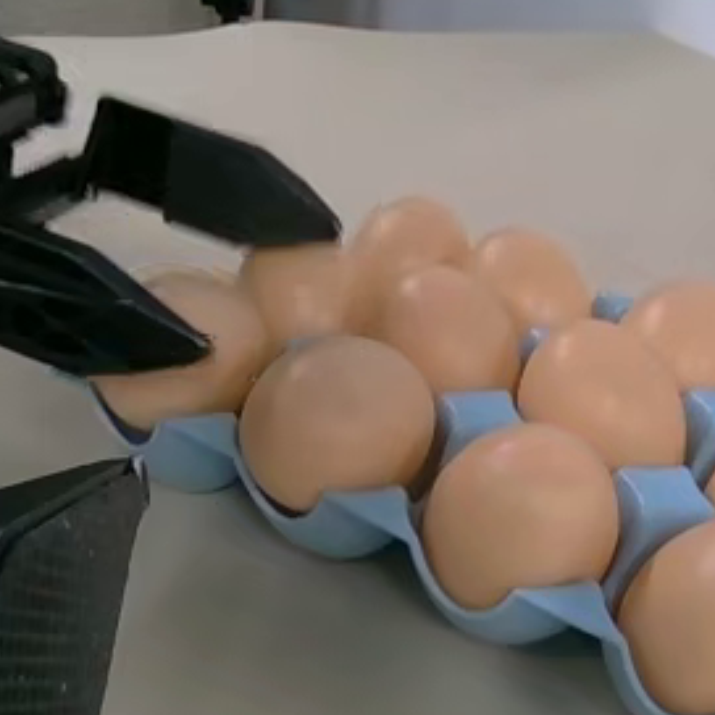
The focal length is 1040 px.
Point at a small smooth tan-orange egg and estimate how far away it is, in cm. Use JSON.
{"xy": [521, 513], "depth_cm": 21.8}
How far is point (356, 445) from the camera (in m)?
0.235
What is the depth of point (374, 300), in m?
0.300
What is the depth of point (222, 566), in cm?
26.4
